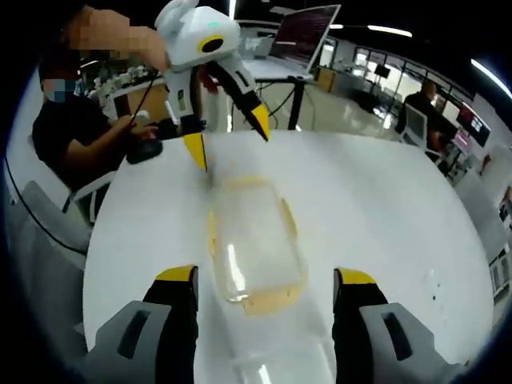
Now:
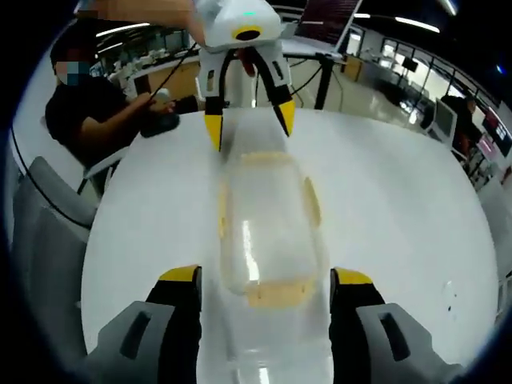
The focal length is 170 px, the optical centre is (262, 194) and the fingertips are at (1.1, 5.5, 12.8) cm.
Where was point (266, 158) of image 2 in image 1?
[246, 181]
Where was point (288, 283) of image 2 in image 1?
[275, 289]
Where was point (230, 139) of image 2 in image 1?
[213, 164]
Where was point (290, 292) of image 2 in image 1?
[278, 297]
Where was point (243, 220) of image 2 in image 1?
[230, 239]
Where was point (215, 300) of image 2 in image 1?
[214, 310]
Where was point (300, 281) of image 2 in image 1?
[285, 287]
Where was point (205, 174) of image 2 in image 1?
[190, 199]
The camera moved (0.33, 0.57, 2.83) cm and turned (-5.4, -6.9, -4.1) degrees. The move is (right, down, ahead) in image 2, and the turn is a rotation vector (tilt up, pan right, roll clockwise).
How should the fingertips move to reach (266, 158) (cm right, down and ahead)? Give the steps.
In image 1: (246, 181)
Lens distortion: small
Without the rotation = (246, 181) rotated by (5.4, 6.9, 4.1) degrees = (268, 164)
Parallax in y = 164 - 158 = 6 px, too small to triangulate
Depth ≈ 25.4 cm
Right of the camera = (x - centre x) · depth / focal length = (266 - 262) · 25.4 / 170 = 0.6 cm
Down from the camera = (y - centre y) · depth / focal length = (158 - 194) · 25.4 / 170 = -5.4 cm
From the fingertips = (right, down, depth) - fingertips = (0.6, -5.4, 25.4) - (1.1, 5.5, 12.8) = (-0.5, -10.9, 12.6) cm
Between the fingers? no
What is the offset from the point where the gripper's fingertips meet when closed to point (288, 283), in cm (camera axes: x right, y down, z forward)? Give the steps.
In image 1: (275, 289)
Lens distortion: too large to triangulate
Depth ≈ 15.3 cm
Right of the camera ≈ 2.6 cm
Down from the camera ≈ 8.9 cm
From the fingertips = (right, down, depth) - fingertips = (2.6, 8.9, 15.3) - (1.1, 5.5, 12.8) = (1.5, 3.4, 2.5) cm
Between the fingers? no
